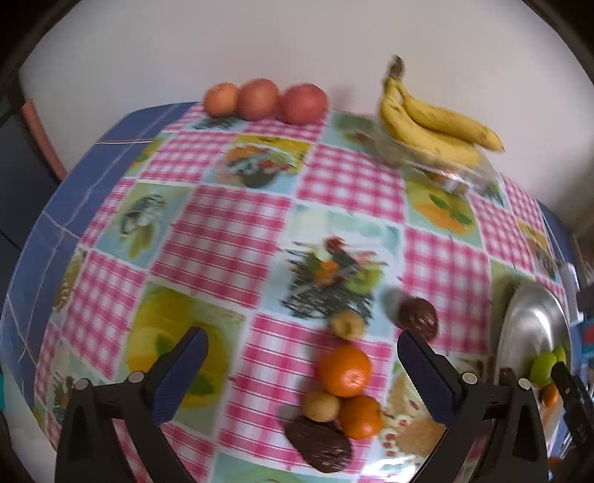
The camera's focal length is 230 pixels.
For the surface at (486, 232) and the surface at (296, 138), whose distance to the camera is larger? Reply in plain English.
As for the surface at (486, 232) and the surface at (296, 138), the farther away is the surface at (296, 138).
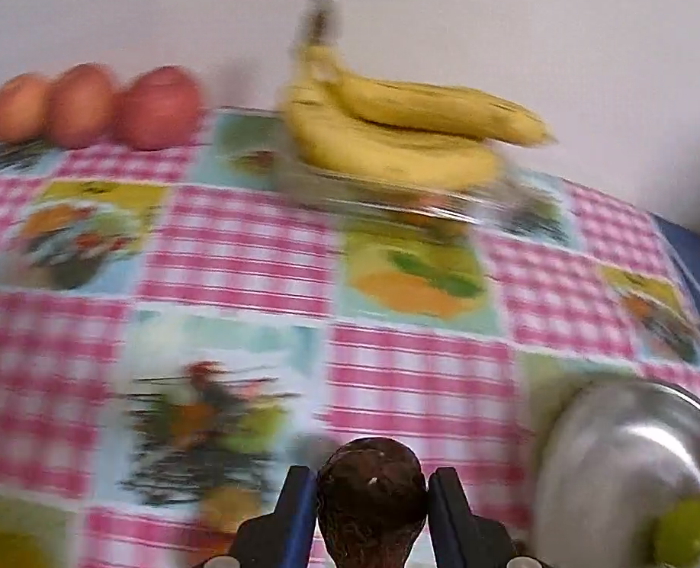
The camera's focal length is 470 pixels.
For the surface at (46, 43) and the surface at (521, 396), whose distance to the camera is larger? Reply in plain English.
As for the surface at (46, 43) and the surface at (521, 396), the farther away is the surface at (46, 43).
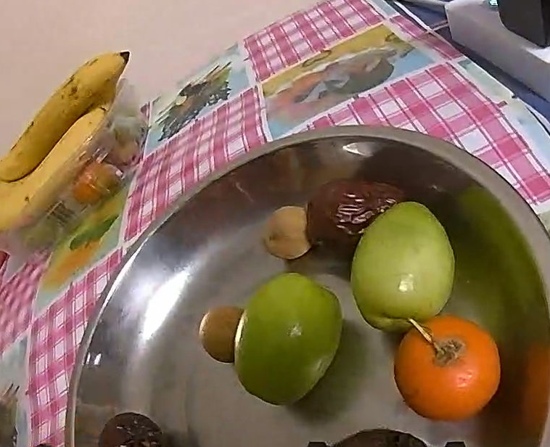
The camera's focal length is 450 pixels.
For the surface at (453, 288) and the surface at (227, 209), whose distance to the camera is larger? Reply in plain English.
As for the surface at (453, 288) and the surface at (227, 209), the farther away is the surface at (227, 209).
